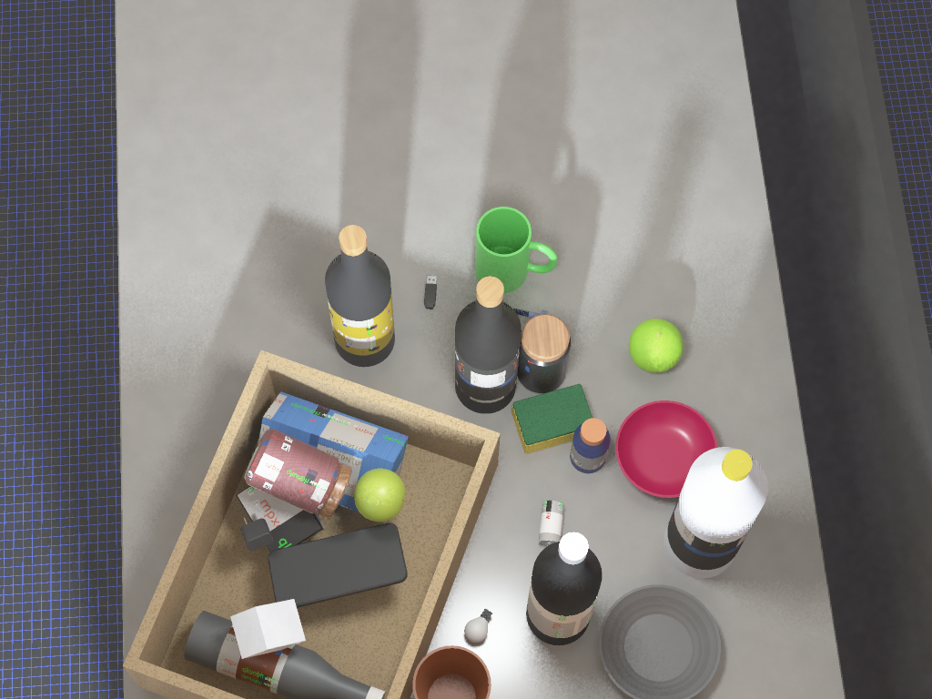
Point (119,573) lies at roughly 2.89 m from the camera.
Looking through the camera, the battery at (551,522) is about 2.19 m away.
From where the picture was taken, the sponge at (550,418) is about 2.22 m away.
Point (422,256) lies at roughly 2.34 m from the camera.
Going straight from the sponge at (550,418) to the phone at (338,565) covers 0.32 m.
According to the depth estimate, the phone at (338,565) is 2.11 m from the camera.
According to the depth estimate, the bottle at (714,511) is 1.97 m from the camera.
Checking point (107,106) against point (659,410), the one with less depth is point (659,410).
